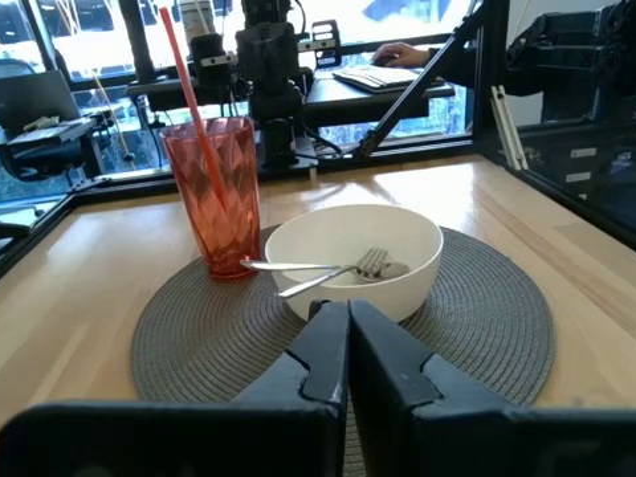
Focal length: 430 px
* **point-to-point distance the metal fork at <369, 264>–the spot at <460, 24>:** 47.4 cm
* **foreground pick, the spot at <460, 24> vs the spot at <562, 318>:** the spot at <562, 318>
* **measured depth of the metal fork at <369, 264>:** 43.8 cm
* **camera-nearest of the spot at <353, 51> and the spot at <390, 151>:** the spot at <390, 151>
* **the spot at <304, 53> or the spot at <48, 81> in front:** the spot at <304, 53>
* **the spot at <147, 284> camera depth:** 46.9 cm
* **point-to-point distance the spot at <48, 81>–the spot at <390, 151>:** 167.2 cm
